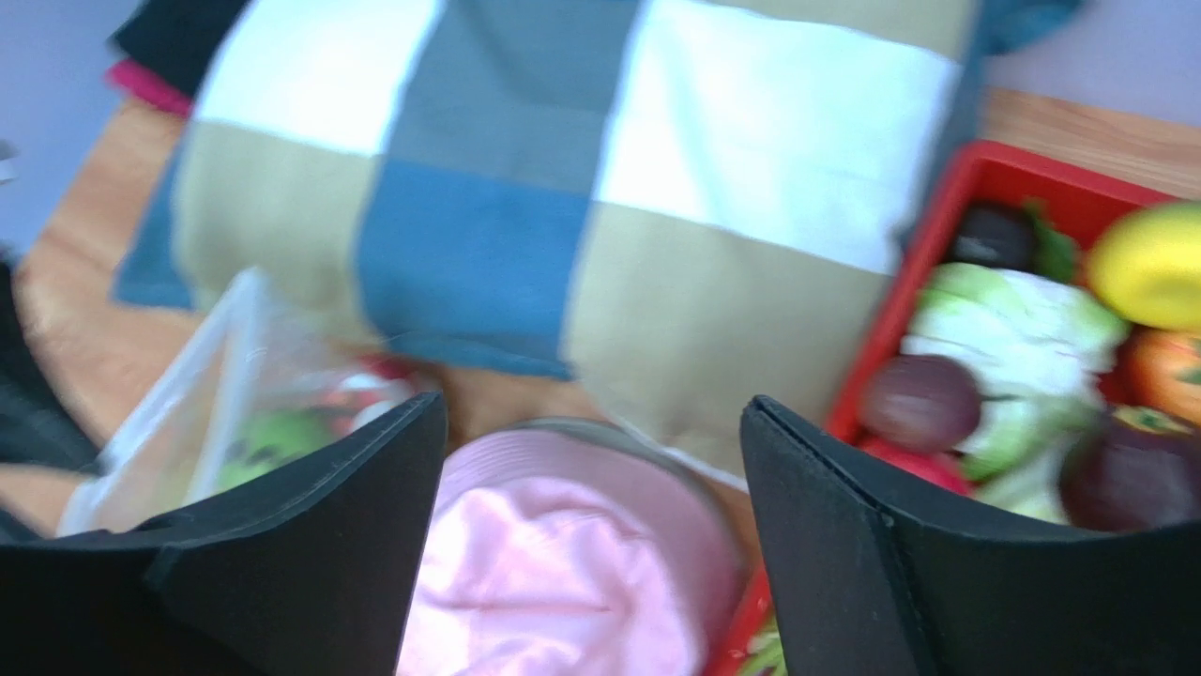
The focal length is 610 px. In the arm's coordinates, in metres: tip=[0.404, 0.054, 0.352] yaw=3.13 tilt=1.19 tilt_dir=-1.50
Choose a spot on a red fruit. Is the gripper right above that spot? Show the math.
Red fruit: pixel (935, 461)
Spot straight below the gripper: (684, 484)
Gap right in the image ≈ 0.151 m
Gap up in the image ≈ 0.006 m
Image right, in the arm's axes = (cos(yaw), sin(yaw)) = (cos(3.13), sin(3.13)) = (-1.000, 0.012)
Image up, in the arm's axes = (-sin(yaw), cos(yaw)) = (-0.012, -1.000)
Move = gap right * image right + gap up * image up = 0.151 * (-1.000, 0.012) + 0.006 * (-0.012, -1.000) = (-0.151, -0.004) m
Goal = tip + move = (0.404, 0.054) + (-0.151, -0.004) = (0.253, 0.050) m
Distance to move = sqrt((-0.151)^2 + (-0.004)^2) = 0.151 m
Lined up (within 0.02 m)? 0.151 >= 0.02, so no
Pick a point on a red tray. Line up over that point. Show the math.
Red tray: pixel (998, 172)
Spot straight below the gripper: (684, 484)
Gap right in the image ≈ 0.219 m
Gap up in the image ≈ 0.190 m
Image right, in the arm's axes = (cos(yaw), sin(yaw)) = (cos(3.13), sin(3.13)) = (-1.000, 0.012)
Image up, in the arm's axes = (-sin(yaw), cos(yaw)) = (-0.012, -1.000)
Move = gap right * image right + gap up * image up = 0.219 * (-1.000, 0.012) + 0.190 * (-0.012, -1.000) = (-0.221, -0.187) m
Goal = tip + move = (0.404, 0.054) + (-0.221, -0.187) = (0.183, -0.133) m
Distance to move = sqrt((-0.221)^2 + (-0.187)^2) = 0.289 m
Lined up to begin with (within 0.02 m)? 0.289 >= 0.02, so no
